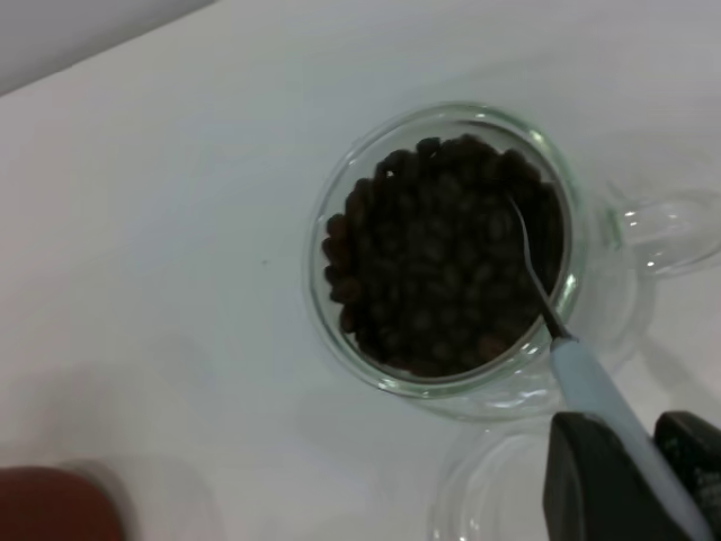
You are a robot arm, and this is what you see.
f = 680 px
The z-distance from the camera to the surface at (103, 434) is 35.3 cm.
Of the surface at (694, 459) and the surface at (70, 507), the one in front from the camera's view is the surface at (694, 459).
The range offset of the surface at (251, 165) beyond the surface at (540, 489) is 9.7 cm.
